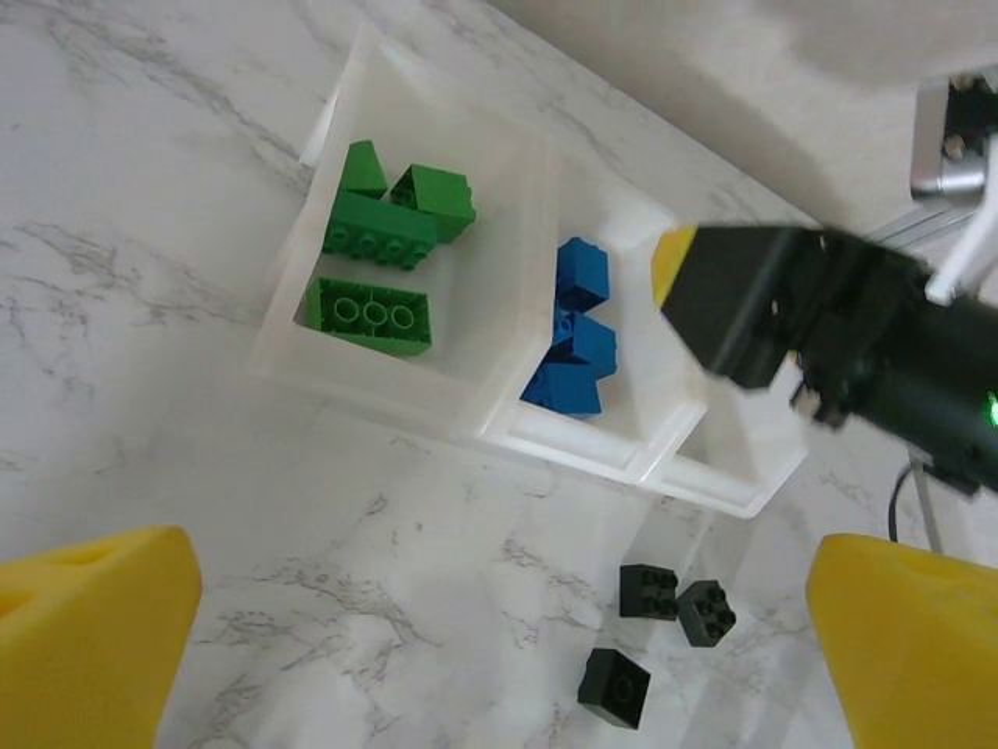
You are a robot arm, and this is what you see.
Is the green tray at (476, 312) right of the gripper or left of it? Answer in a sentence.
Answer:
From the hand's current position, the green tray at (476, 312) is to the left.
Estimate the distance from the camera to the green tray at (476, 312). Answer in millimetres. Roughly is fine. Answer in a sentence.
Answer:
From the lens, the green tray at (476, 312) is about 347 mm away.
